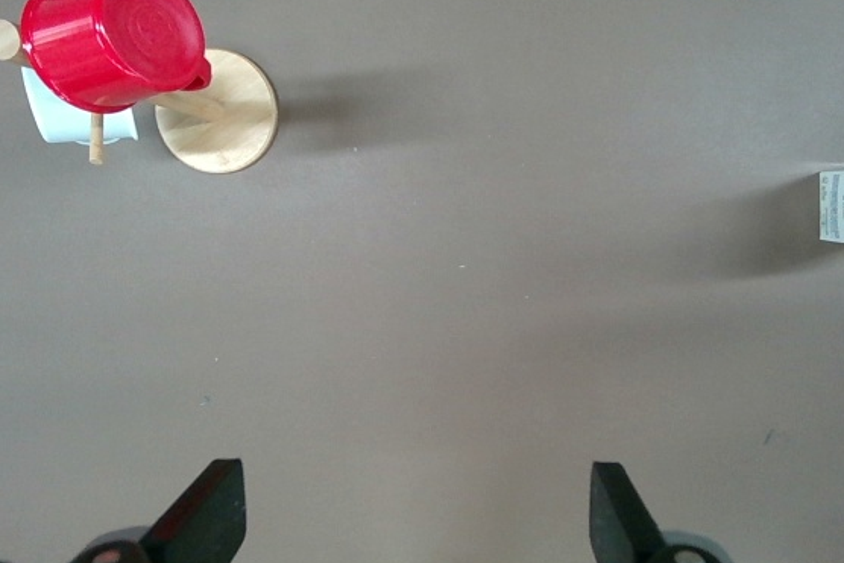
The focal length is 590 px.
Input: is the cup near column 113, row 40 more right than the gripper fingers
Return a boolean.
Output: false
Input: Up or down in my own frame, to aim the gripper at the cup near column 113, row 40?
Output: up
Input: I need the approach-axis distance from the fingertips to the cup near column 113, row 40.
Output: approximately 0.161 metres
